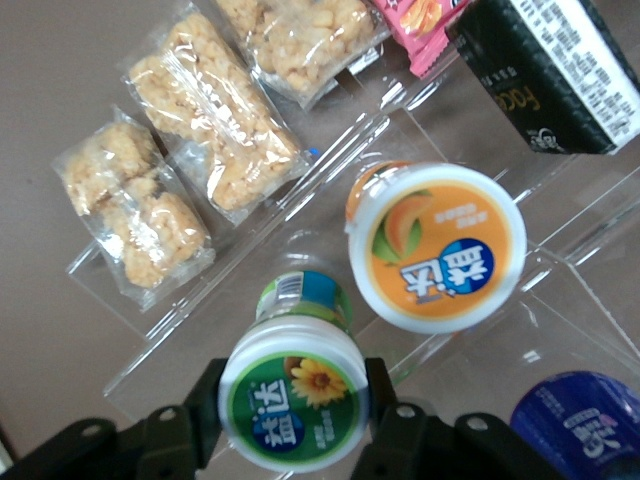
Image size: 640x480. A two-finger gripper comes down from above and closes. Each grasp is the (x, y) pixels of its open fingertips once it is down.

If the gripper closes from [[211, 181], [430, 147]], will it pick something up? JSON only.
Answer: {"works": false, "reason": "finger_hits_object"}

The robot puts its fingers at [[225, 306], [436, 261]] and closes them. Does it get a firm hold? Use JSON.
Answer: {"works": false, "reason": "finger_hits_object"}

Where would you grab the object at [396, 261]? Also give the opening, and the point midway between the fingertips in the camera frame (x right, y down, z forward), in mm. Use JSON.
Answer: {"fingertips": [[349, 301], [501, 165]], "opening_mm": 77, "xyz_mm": [38, -2, 149]}

